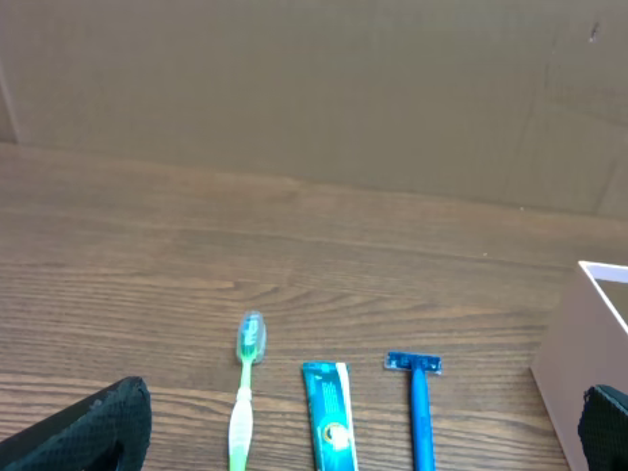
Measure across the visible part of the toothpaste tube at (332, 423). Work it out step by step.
Real span ≈ 2.4 cm
Endpoints: (311, 426), (352, 422)
Apparent span = √((352 − 311)² + (426 − 422)²) = 41 px
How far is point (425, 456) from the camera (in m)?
0.258
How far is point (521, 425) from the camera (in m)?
0.302
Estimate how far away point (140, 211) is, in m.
0.476
